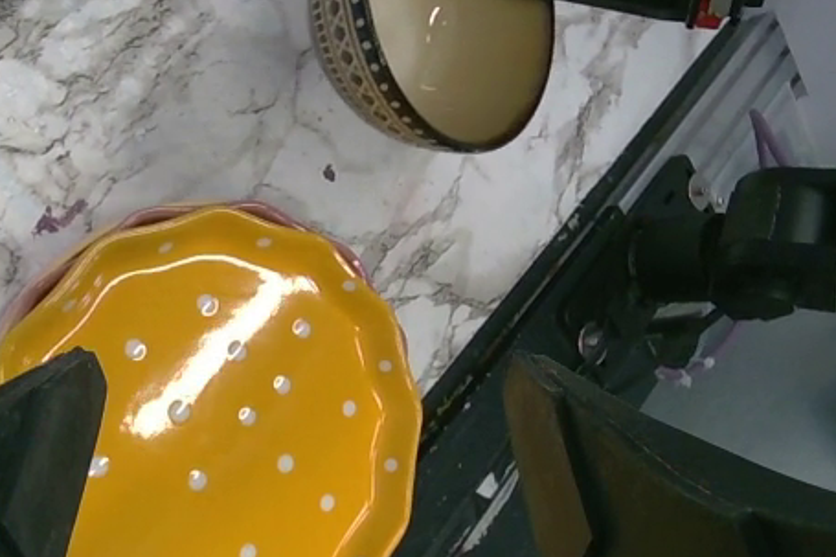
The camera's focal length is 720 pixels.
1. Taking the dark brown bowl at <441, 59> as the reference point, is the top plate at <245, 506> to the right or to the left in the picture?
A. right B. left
B
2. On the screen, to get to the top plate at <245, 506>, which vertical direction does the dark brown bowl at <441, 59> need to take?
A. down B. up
A
